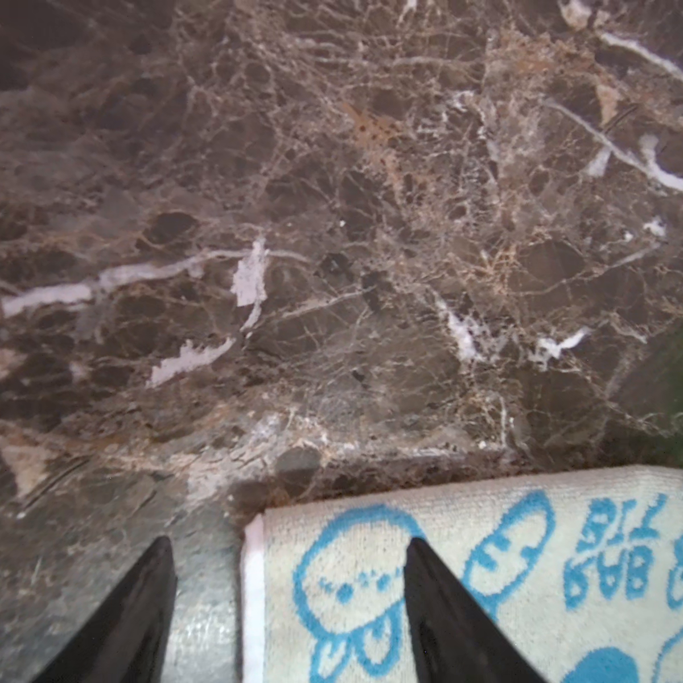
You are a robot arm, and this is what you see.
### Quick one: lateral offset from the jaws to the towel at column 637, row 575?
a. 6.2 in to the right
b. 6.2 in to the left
a

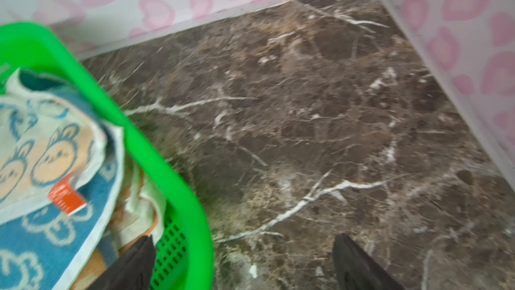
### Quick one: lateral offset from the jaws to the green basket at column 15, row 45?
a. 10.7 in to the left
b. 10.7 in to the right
a

